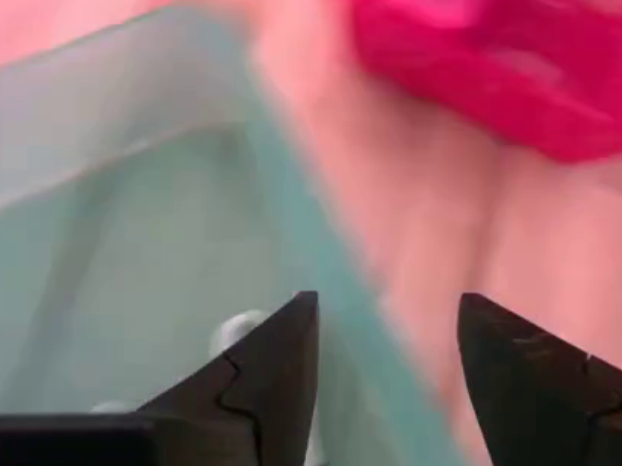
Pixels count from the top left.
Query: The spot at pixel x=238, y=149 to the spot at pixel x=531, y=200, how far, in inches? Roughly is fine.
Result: The 3D distance between the spot at pixel x=238, y=149 and the spot at pixel x=531, y=200 comes to 5 inches.
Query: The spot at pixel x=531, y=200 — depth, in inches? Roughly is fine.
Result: The spot at pixel x=531, y=200 has a depth from the camera of 9 inches.
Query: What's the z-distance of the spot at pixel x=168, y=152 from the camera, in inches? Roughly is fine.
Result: The estimated depth of the spot at pixel x=168, y=152 from the camera is 9 inches.
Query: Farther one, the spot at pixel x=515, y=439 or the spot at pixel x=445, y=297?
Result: Of the spot at pixel x=515, y=439 and the spot at pixel x=445, y=297, the one farther from the camera is the spot at pixel x=445, y=297.
